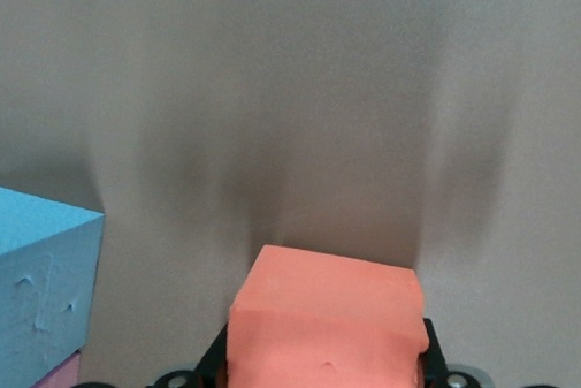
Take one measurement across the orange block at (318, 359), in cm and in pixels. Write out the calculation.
Physical span ≈ 5.5 cm
Edges: (226, 350), (416, 370)
Apparent span = sqrt((416 - 226)^2 + (370 - 350)^2) = 191 px
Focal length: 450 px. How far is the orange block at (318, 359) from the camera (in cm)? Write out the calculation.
Distance from the camera = focal length * physical span / apparent span = 450 * 5.5 / 191 = 13.0 cm
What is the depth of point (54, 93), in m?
0.18
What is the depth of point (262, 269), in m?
0.15
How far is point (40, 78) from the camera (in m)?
0.18
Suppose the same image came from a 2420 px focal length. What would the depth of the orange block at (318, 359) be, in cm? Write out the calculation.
Distance from the camera = focal length * physical span / apparent span = 2420 * 5.5 / 191 = 69.7 cm
